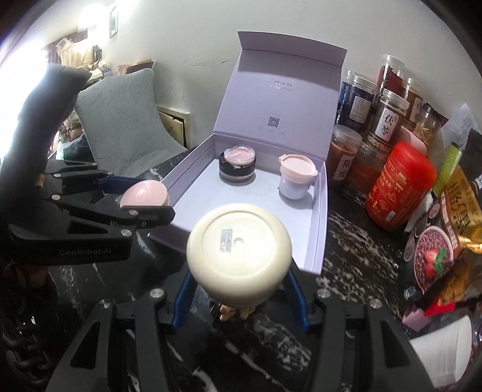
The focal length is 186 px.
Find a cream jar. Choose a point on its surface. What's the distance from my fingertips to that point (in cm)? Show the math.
Where the fingertips would meet: pixel (241, 259), depth ≈ 12.9 cm
Cream jar: pixel (239, 253), depth ≈ 8.1 cm
Ahead = object depth - fingertip depth = 8.1 - 12.9 = -4.8 cm
Right of the fingertips ≈ -0.1 cm
Down from the fingertips ≈ -1.7 cm
Total distance = √(ahead² + right² + down²) = √((-4.8)² + (-0.1)² + (-1.7)²) = 5.1 cm
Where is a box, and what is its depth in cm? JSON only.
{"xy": [319, 229], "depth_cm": 22.3}
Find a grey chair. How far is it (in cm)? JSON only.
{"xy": [120, 120], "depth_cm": 64.4}
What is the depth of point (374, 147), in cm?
26.9
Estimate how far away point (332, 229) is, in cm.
27.2
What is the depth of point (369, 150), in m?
0.274
